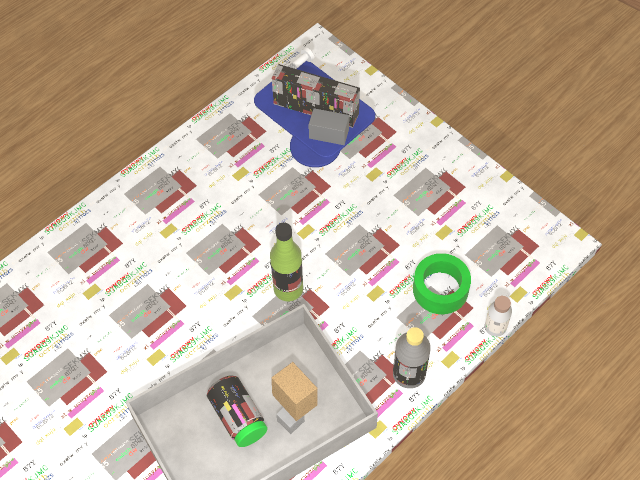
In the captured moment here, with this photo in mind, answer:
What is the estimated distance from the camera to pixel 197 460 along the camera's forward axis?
197.8 centimetres

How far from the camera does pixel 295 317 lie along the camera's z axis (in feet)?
6.794

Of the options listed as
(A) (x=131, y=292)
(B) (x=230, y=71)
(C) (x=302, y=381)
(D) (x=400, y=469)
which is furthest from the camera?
(B) (x=230, y=71)

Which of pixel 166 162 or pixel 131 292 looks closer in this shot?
pixel 131 292

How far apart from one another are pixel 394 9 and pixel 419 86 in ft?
1.092

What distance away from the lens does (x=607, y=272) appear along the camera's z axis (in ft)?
10.156

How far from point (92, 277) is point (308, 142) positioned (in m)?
0.515

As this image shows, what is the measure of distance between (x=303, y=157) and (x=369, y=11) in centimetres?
143.7

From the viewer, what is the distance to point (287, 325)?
2079mm

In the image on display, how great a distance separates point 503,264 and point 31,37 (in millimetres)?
2050

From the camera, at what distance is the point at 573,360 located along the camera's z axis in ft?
9.710

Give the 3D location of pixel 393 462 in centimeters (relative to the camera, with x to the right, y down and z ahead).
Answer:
(19.3, 58.4, 282.1)

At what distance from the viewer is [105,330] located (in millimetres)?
2115

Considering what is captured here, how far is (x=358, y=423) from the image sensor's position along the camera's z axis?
1934 mm

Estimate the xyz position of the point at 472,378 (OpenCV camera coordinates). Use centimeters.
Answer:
(41.7, 37.8, 293.7)

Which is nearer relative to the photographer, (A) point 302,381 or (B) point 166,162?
(A) point 302,381

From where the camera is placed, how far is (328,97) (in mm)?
2120

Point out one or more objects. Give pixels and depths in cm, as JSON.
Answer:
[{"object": "box", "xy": [314, 93], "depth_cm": 212.6}]
